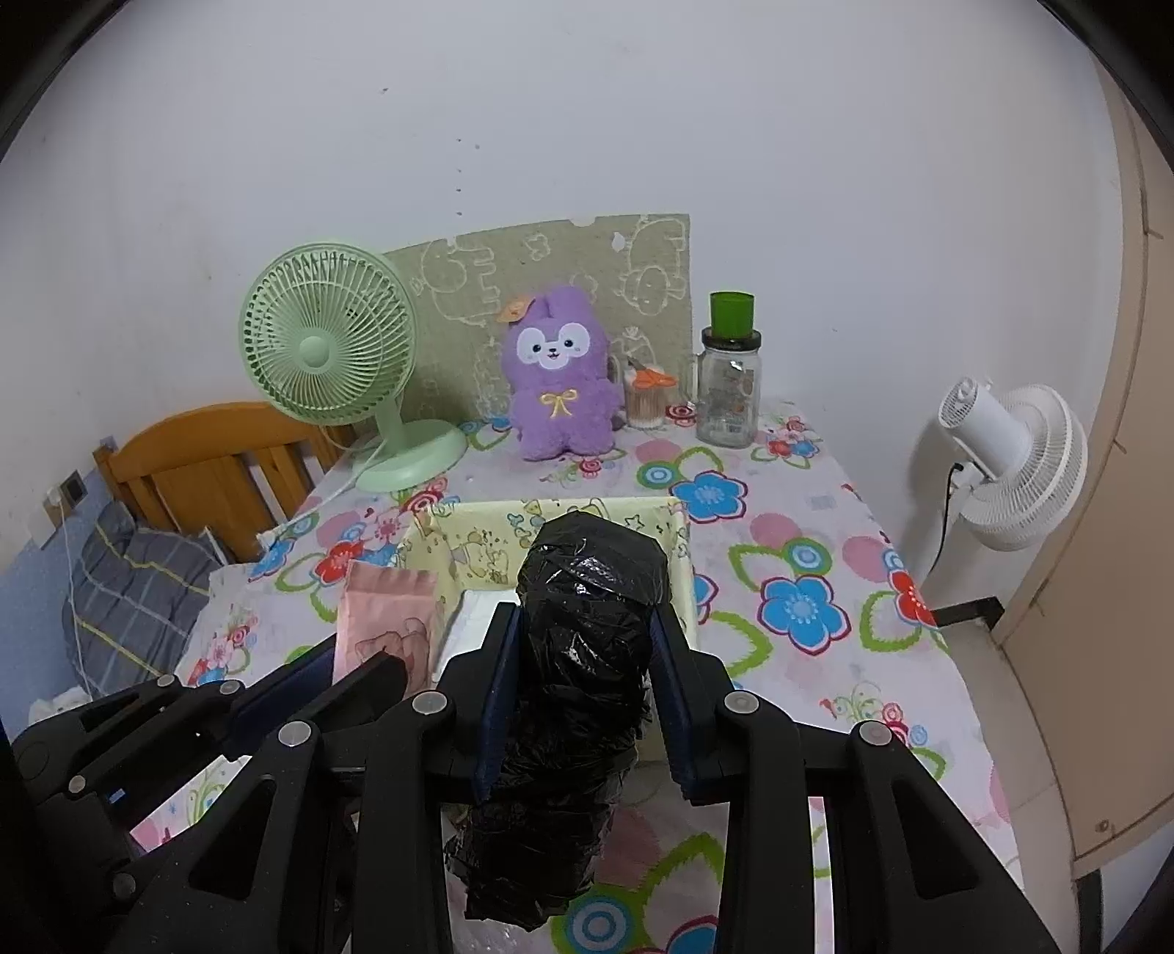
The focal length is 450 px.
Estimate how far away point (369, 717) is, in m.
0.102
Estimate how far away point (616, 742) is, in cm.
10.2
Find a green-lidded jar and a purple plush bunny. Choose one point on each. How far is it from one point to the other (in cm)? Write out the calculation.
Green-lidded jar: at (727, 365), depth ≈ 48.3 cm
Purple plush bunny: at (564, 405), depth ≈ 52.6 cm
Gap across the image ≈ 19.2 cm
Depth gap = 52.6 − 48.3 = 4.3 cm
Straight-line distance = √(gap across the image² + depth gap²) = √(19.2² + 4.3²) = 19.7 cm
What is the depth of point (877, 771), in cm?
5.3
